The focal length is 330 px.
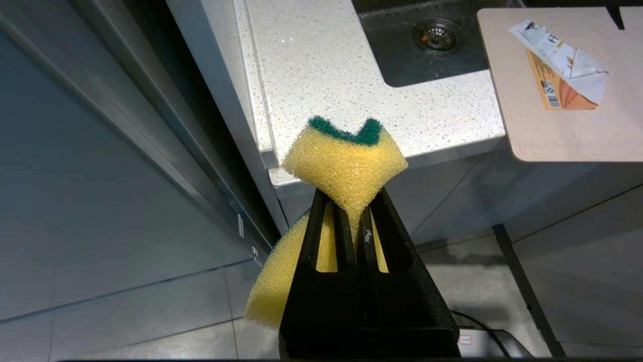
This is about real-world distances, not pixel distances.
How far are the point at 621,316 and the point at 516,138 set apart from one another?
704mm

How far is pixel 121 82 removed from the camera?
182 mm

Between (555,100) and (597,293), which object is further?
(597,293)

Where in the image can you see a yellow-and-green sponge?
(343,166)

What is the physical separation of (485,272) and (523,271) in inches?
4.91

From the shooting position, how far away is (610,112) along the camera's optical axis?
15.51 inches

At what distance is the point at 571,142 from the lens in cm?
37.5

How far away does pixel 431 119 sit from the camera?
0.391 metres

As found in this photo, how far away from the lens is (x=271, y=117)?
393mm

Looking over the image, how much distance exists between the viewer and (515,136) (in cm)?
37.9

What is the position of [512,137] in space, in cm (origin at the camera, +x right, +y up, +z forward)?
(21.9, 5.7, 37.9)

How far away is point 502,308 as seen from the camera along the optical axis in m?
1.114

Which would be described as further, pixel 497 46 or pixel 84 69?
pixel 497 46

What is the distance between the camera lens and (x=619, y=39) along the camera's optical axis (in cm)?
44.2

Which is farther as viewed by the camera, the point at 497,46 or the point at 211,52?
the point at 497,46

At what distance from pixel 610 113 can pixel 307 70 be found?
1.230 feet

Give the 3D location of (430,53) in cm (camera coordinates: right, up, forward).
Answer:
(23.6, 29.7, 72.9)

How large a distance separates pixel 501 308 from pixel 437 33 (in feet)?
3.026
